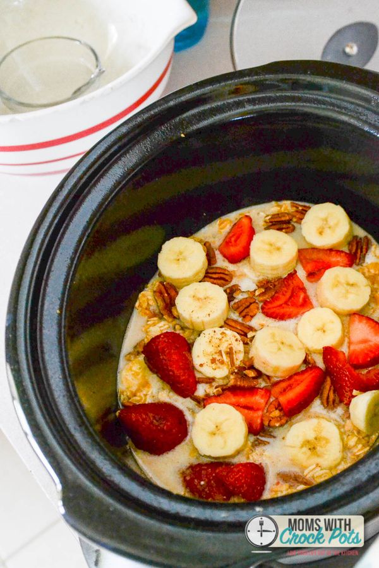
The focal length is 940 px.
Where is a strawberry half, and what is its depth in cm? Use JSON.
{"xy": [225, 480], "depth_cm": 46.1}
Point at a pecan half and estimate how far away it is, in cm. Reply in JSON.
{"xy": [166, 300], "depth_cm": 53.2}
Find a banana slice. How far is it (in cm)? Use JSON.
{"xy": [314, 443], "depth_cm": 47.3}
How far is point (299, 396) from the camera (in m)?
0.487
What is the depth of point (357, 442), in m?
0.477
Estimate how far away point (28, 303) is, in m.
0.427
